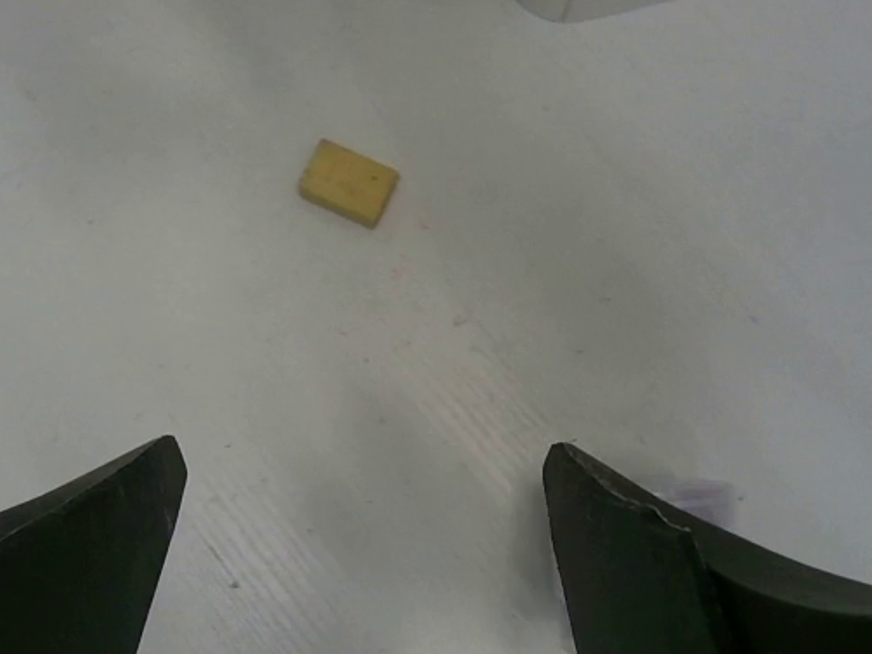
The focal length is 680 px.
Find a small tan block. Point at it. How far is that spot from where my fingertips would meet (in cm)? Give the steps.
Where the fingertips would meet: pixel (361, 457), depth ≈ 14.9 cm
Small tan block: pixel (349, 181), depth ≈ 25.5 cm
Forward = object depth − fingertip depth = 25.5 − 14.9 = 10.6 cm
Right of the fingertips ≈ -0.9 cm
Down from the fingertips ≈ -9.2 cm
Total distance = √(forward² + right² + down²) = √(10.6² + (-0.9)² + (-9.2)²) = 14.1 cm
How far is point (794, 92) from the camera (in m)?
0.267
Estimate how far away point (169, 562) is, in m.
0.258
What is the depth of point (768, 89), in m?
0.267
